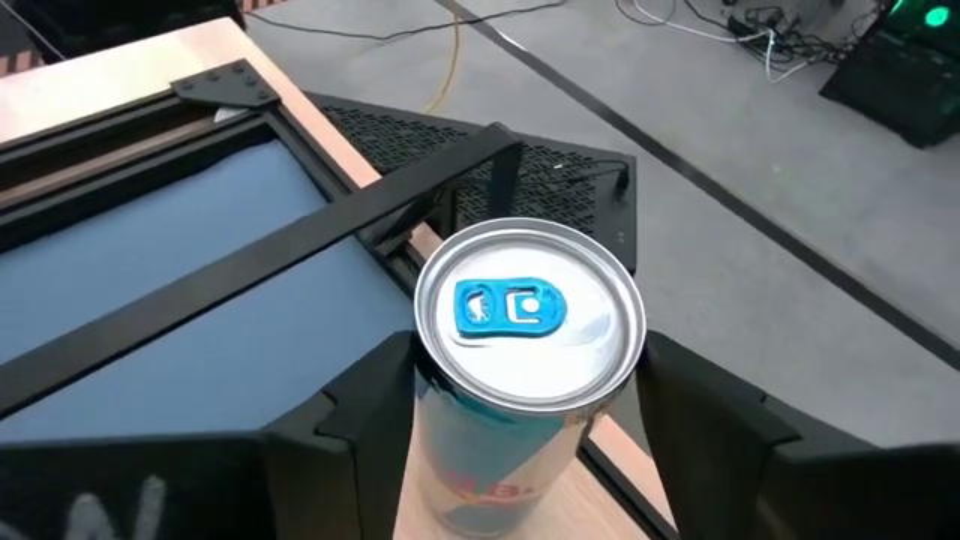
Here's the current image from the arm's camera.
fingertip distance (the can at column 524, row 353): 11mm
